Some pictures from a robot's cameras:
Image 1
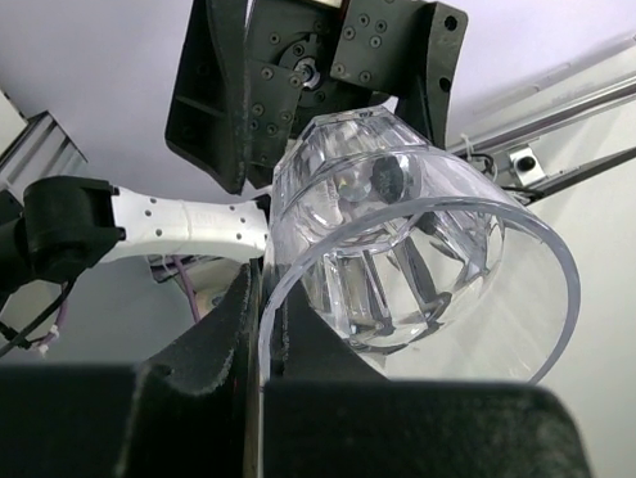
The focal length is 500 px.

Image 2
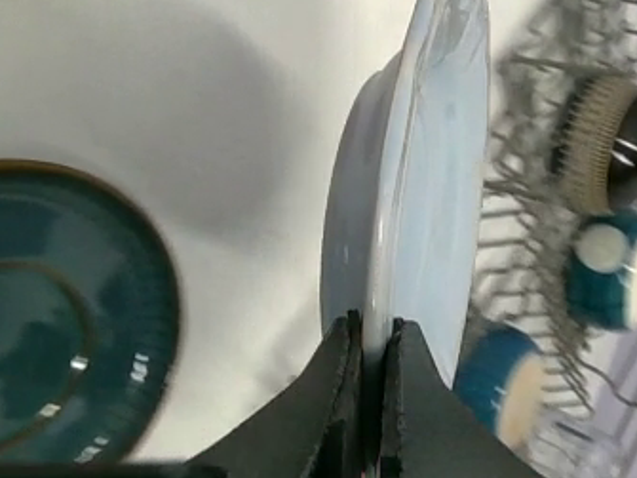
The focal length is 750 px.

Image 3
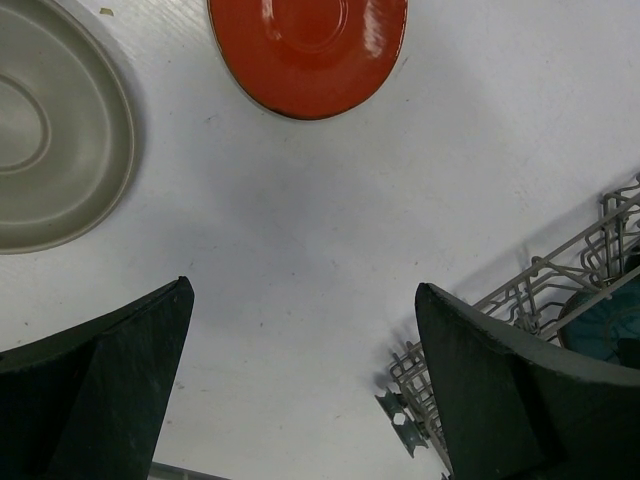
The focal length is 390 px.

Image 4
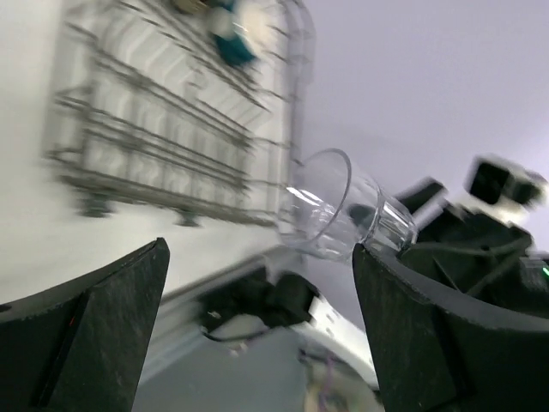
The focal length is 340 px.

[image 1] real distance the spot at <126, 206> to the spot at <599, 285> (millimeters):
1004
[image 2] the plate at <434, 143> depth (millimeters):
195
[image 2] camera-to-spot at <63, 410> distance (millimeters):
288
